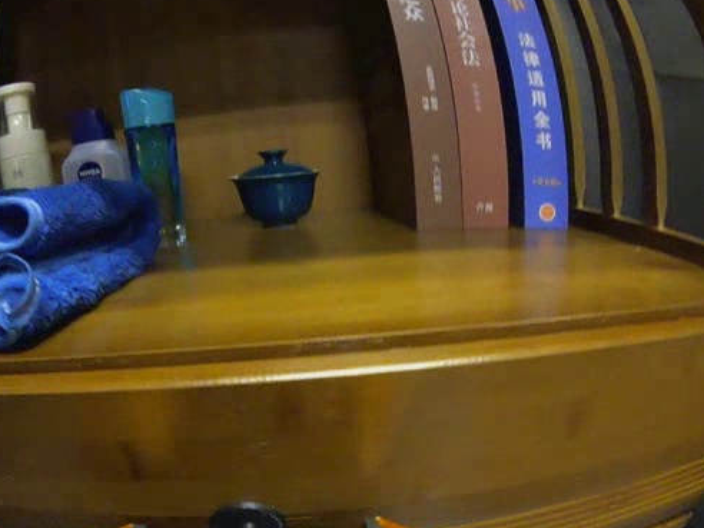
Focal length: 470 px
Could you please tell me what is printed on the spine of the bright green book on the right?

There is no bright green book there; the books on the right have brown, reddish and blue spines.

How far apart, point to point, are the dark blue cap seen at (92, 126) and point (170, 477)? Roughly is fine.

Approximately 34 cm.

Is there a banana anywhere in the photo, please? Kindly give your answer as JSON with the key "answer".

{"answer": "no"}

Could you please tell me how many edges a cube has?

A cube has 12 edges.

Let me know the depth of the dark blue cap seen at (92, 126). Roughly is fine.

Approximately 34 cm.

From the camera's point of view, is the tall teal bottle seen at (153, 158) or the countertop seen at (415, 286) farther away?

The tall teal bottle.

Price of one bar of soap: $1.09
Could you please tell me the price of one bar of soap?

One bar of soap costs $1.09.

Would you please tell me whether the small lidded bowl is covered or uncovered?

Covered, with its lid on

